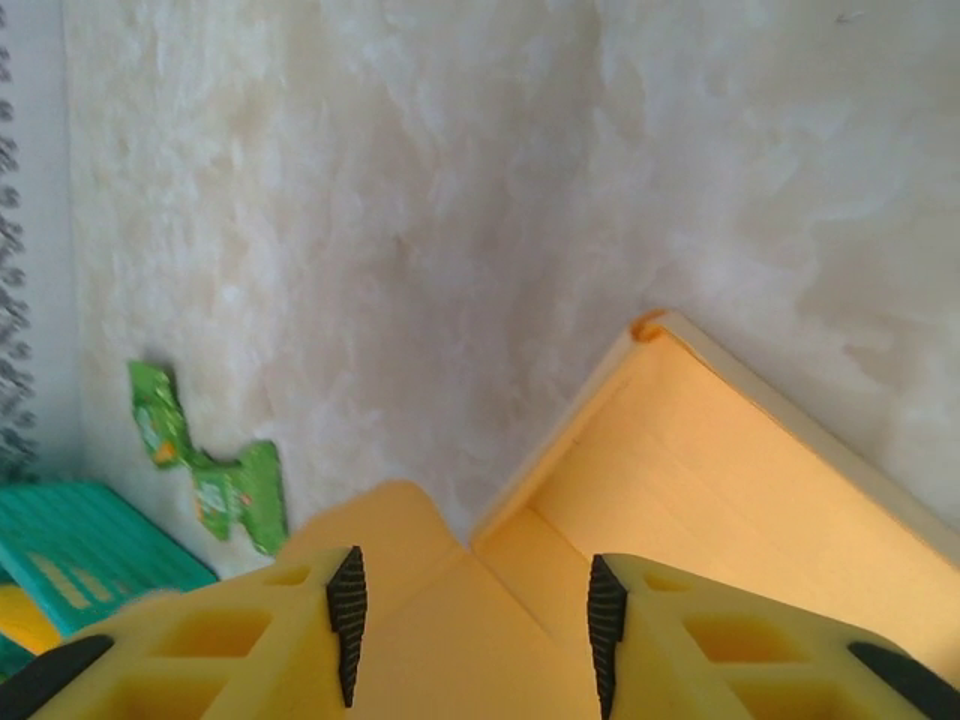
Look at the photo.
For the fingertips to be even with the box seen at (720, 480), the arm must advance 3.8in.
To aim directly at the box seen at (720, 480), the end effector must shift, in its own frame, down.
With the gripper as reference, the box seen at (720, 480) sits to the right.
